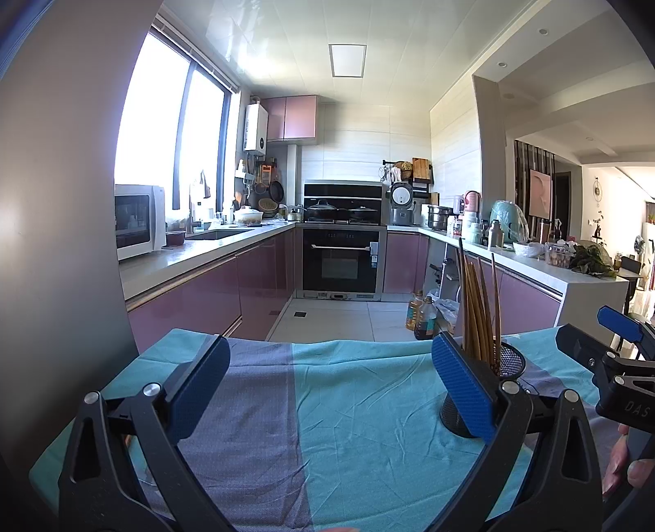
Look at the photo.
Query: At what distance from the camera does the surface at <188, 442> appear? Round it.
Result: 20 cm
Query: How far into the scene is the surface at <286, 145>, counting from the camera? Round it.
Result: 280 cm
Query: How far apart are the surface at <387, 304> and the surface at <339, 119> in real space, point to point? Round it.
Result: 227 cm
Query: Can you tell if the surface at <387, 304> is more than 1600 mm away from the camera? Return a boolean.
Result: true
